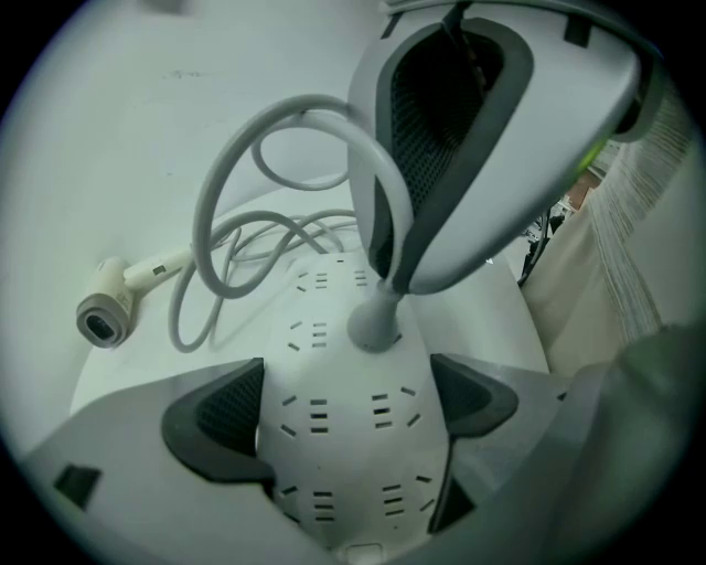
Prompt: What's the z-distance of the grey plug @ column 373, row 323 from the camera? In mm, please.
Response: 82 millimeters.

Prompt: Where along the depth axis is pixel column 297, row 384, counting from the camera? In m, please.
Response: 0.074 meters.

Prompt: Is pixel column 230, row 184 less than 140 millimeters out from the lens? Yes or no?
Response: No.

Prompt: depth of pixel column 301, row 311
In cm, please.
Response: 10.3 centimeters.

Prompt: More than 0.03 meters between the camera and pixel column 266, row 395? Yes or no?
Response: Yes.

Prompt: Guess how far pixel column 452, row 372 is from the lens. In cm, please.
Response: 6.5 centimeters.

